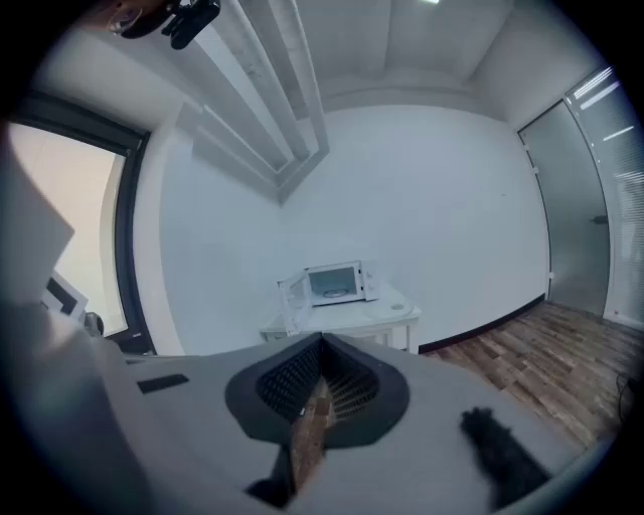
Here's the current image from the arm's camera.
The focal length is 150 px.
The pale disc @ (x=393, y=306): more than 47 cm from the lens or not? Yes
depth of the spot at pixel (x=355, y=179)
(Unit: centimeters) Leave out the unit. 117.5
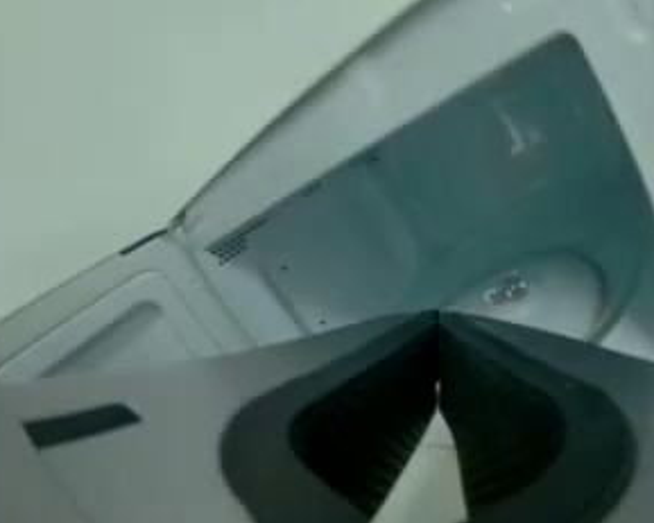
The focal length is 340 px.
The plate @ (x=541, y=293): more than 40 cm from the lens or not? No
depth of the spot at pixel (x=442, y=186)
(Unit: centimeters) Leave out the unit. 40.0
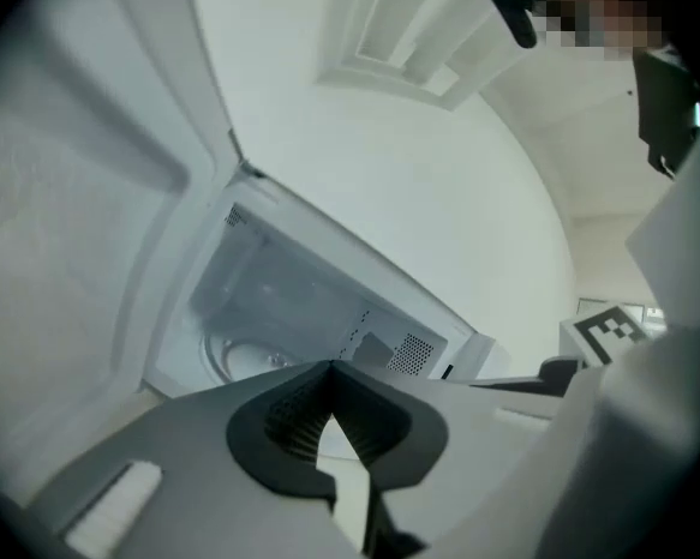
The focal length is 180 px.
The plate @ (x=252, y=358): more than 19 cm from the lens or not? Yes
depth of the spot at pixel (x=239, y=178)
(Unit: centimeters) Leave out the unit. 11.8
